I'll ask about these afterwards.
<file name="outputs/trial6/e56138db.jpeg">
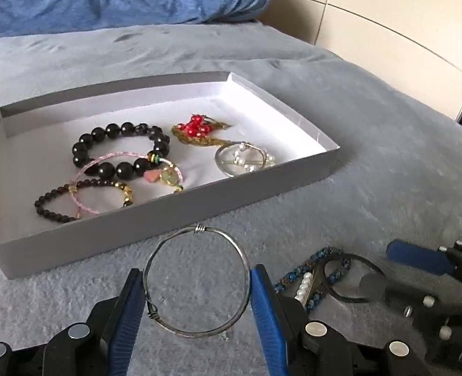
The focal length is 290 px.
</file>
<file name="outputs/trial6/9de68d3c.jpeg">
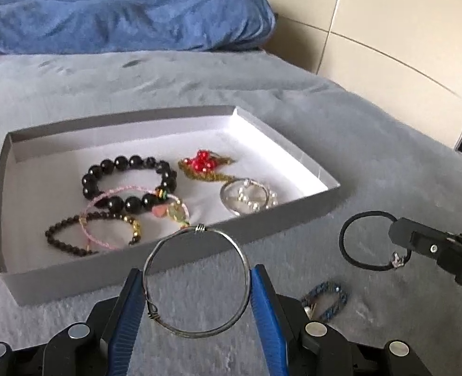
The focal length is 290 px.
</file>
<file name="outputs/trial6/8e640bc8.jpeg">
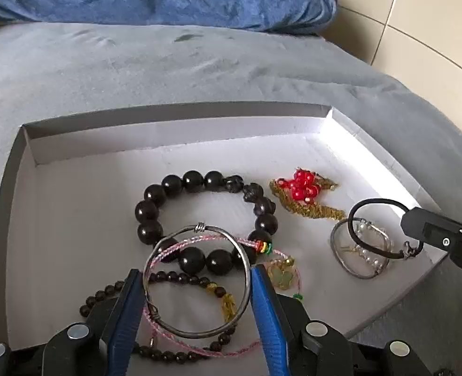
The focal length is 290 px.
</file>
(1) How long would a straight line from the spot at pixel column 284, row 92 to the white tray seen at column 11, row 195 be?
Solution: 37.3 centimeters
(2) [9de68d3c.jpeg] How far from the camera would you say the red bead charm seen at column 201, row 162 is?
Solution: 29.9 centimeters
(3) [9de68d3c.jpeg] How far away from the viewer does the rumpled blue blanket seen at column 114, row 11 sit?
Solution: 80.2 centimeters
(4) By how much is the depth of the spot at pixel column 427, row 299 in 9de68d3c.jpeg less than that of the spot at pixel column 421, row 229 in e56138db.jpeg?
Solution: 3.3 centimeters
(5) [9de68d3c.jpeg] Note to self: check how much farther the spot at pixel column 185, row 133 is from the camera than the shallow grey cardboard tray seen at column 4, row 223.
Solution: 20.4 centimeters
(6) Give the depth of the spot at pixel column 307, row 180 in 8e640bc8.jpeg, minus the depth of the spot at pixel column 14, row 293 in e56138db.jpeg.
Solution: 8.5 centimeters
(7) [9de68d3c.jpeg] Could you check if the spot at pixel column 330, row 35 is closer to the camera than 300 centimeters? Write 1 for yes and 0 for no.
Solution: 1
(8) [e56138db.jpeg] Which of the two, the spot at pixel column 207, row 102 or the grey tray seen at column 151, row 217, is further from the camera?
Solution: The spot at pixel column 207, row 102
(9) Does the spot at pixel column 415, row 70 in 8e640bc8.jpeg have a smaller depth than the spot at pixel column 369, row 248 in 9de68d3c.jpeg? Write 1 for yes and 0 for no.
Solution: 0
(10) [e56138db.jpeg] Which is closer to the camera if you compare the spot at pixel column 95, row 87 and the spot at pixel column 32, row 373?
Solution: The spot at pixel column 32, row 373
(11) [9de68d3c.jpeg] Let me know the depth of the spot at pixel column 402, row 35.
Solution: 105.7 centimeters
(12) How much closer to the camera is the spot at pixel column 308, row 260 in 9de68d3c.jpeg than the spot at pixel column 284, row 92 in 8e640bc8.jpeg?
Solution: 17.6 centimeters
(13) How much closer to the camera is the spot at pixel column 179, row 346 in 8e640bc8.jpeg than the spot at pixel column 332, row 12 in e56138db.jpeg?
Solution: 119.0 centimeters
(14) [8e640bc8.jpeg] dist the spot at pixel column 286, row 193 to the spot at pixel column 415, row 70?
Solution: 139.2 centimeters
